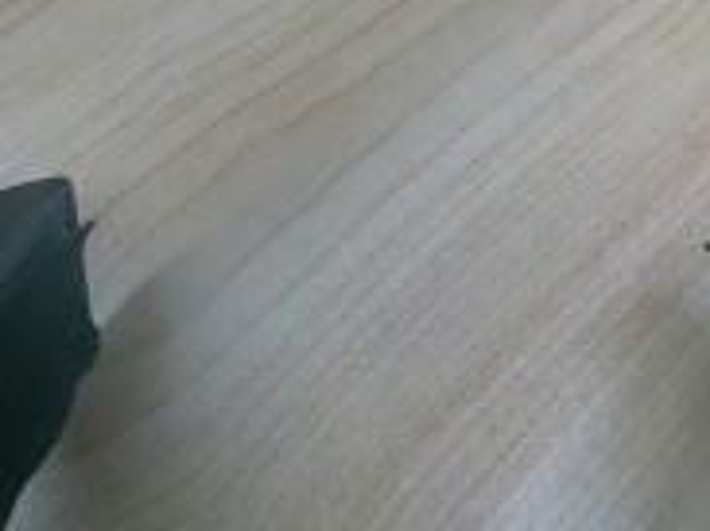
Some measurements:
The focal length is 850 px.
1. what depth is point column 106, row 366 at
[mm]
108mm from the camera.
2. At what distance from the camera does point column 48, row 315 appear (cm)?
8.3cm or so.
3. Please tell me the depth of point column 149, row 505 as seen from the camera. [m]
I'd say 0.101m.
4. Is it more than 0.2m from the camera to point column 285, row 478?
no
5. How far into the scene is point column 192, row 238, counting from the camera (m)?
Roughly 0.114m.
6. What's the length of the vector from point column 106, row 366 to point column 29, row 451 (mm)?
Somewhere around 30mm.
